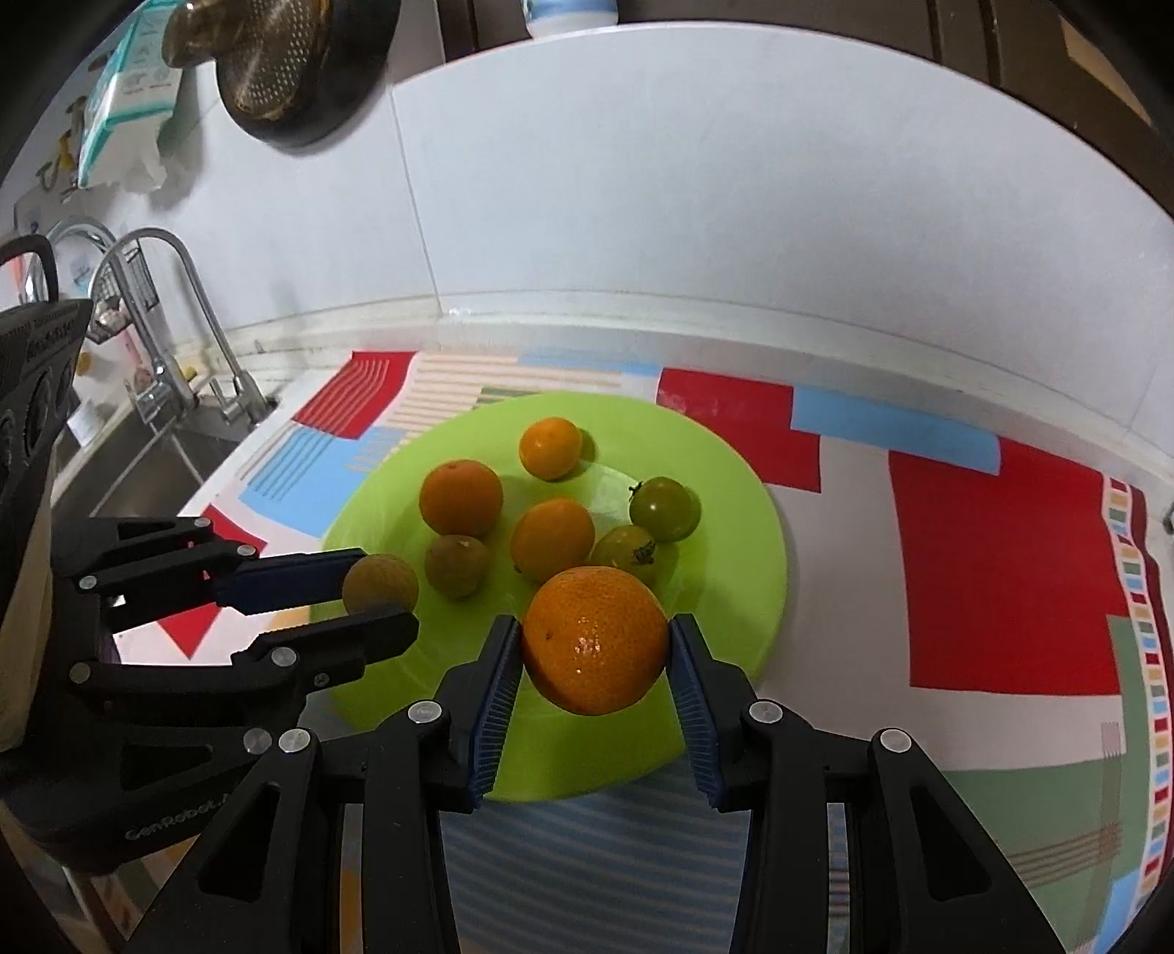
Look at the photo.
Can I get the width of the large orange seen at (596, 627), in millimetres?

About 37 mm

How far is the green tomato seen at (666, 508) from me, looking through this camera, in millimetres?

About 192 mm

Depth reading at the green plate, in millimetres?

About 178 mm

